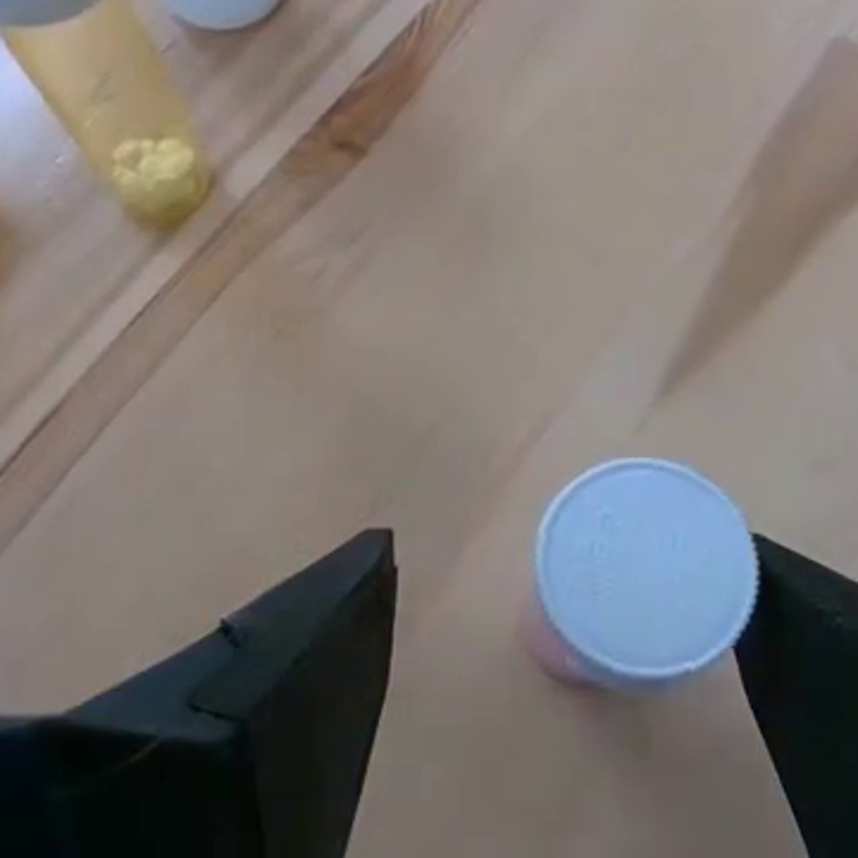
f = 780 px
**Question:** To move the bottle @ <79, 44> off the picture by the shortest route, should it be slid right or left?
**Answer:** left

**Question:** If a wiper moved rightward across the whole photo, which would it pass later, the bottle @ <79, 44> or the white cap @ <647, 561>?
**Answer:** the white cap

